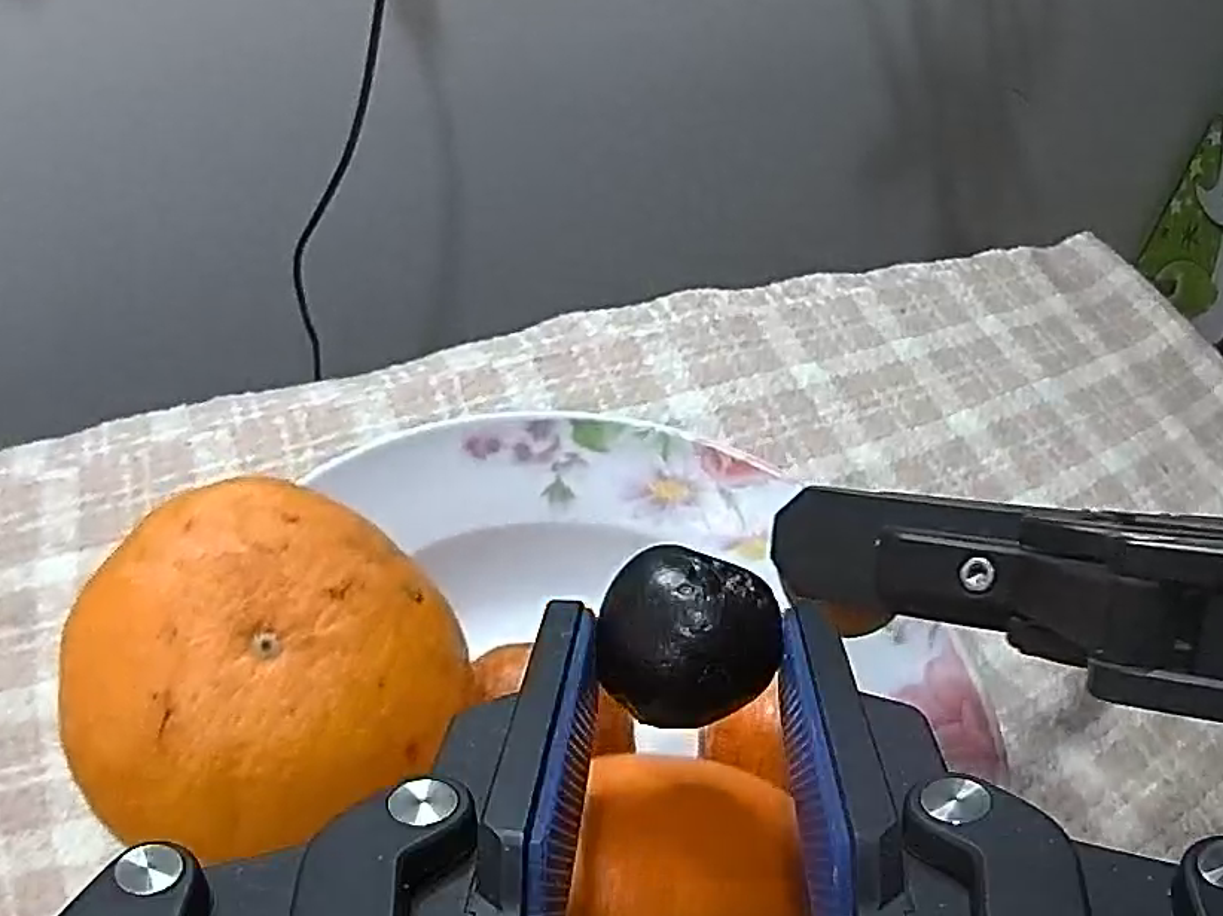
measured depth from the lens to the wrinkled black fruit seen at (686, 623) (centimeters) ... 11.4
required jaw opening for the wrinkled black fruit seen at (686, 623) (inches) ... 1.0
